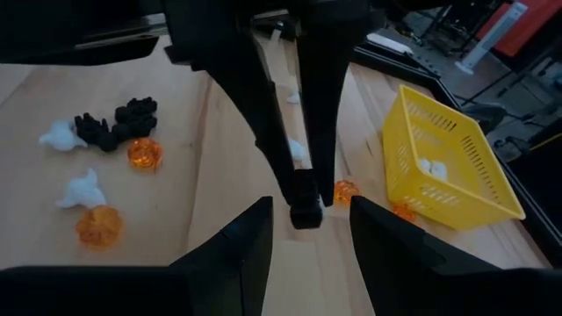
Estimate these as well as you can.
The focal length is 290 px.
If a pan meant to centre the white ghost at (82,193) went the right way but far too far, which edge of the view would the white ghost drift toward, left or right? Format: JSON
=> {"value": "right"}
Swinging the camera to the right, is the yellow bin at (430,132) lost from view earlier or later than the middle of the current shot? Format: JSON
=> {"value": "later"}
Which way should the camera pan to push the yellow bin at (430,132) further from the centre of the view, left or right? Format: JSON
=> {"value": "left"}
Relative to the white ghost, is the camera's pointing error a leftward one? Format: JSON
=> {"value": "no"}
